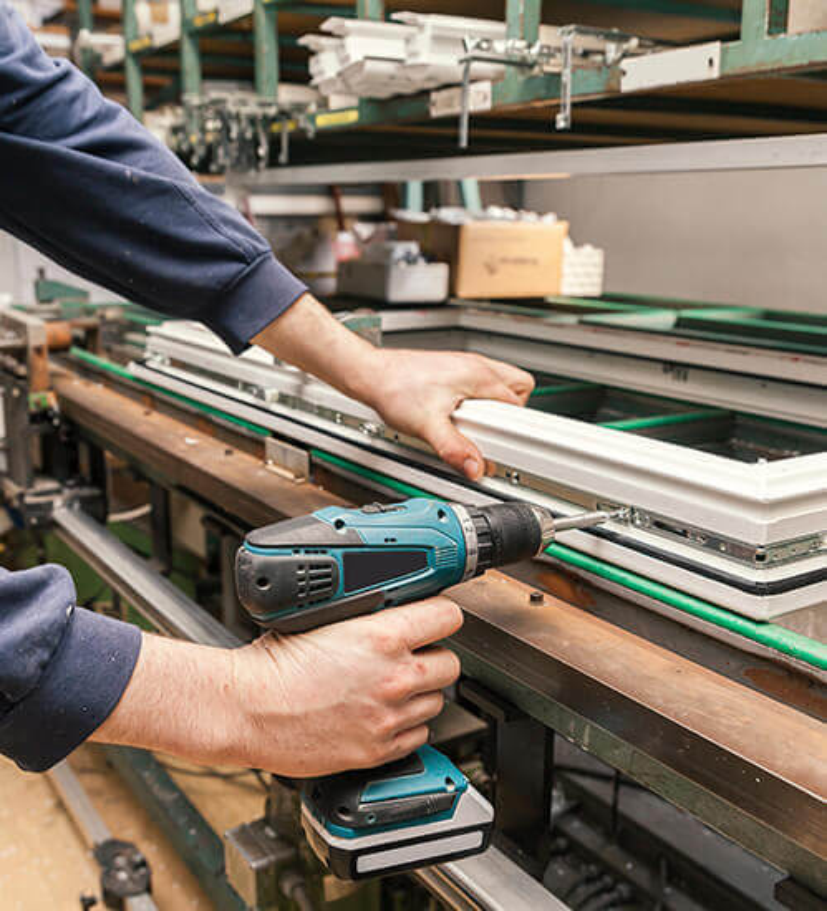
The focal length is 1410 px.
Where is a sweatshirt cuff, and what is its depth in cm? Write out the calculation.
Location: (252, 302)
Edge pixels: (217, 333), (287, 270)
Size in pixels = √((287 − 217)² + (333 − 270)²) = 94 px
True size ≈ 7.7 cm
Depth = focal length × true size ÷ size in pixels = 1410 × 7.7 ÷ 94 = 115.5 cm
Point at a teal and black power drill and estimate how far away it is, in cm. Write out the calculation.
Location: (375, 582)
Edge pixels: (382, 873), (388, 506)
Size in pixels = √((388 − 382)² + (873 − 506)²) = 367 px
True size ≈ 23.9 cm
Depth = focal length × true size ÷ size in pixels = 1410 × 23.9 ÷ 367 = 91.8 cm
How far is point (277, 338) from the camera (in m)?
1.172
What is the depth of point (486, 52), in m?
1.158
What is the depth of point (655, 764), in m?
0.868
